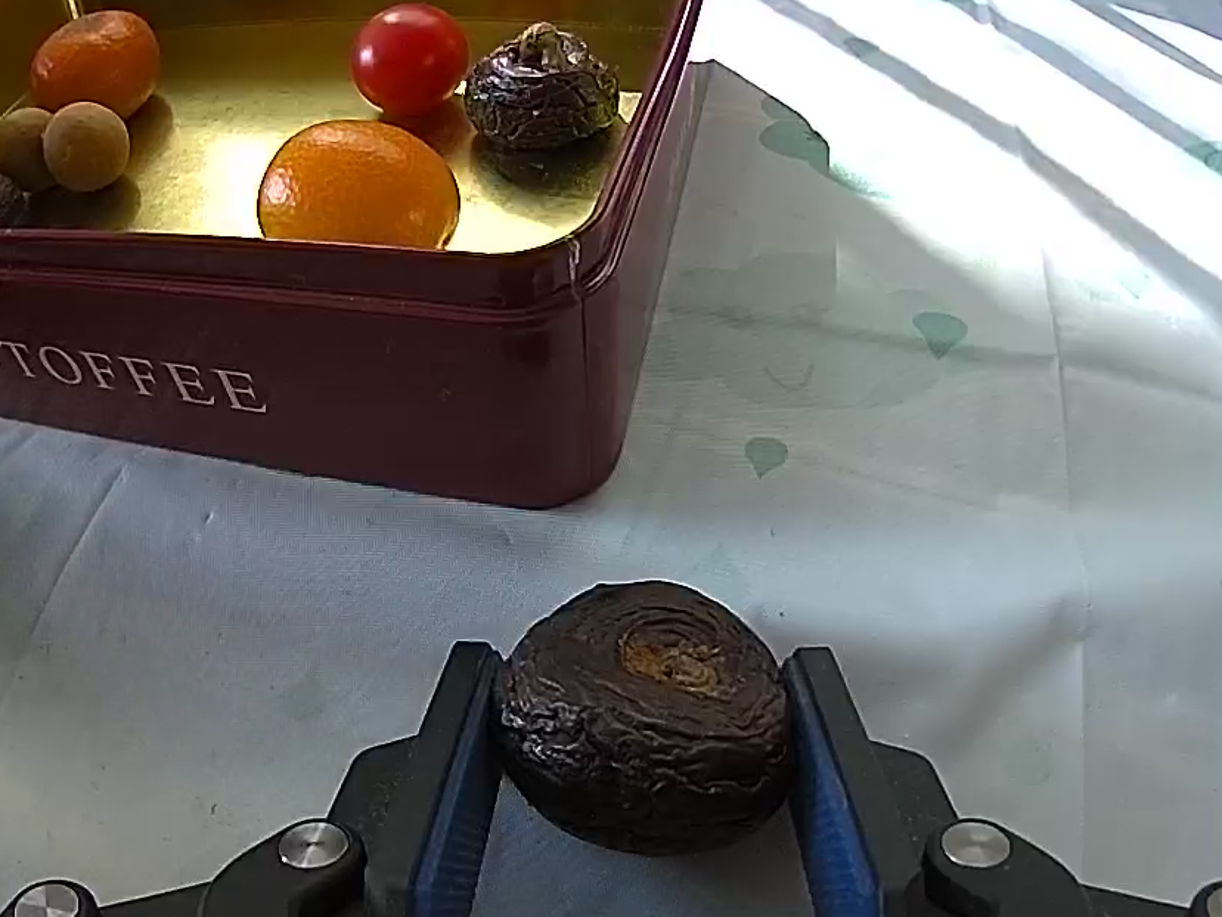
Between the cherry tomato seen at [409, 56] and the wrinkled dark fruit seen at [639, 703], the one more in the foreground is the wrinkled dark fruit.
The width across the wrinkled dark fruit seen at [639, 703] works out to 35 mm.
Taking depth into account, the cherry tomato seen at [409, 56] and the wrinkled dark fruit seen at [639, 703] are 177 mm apart.
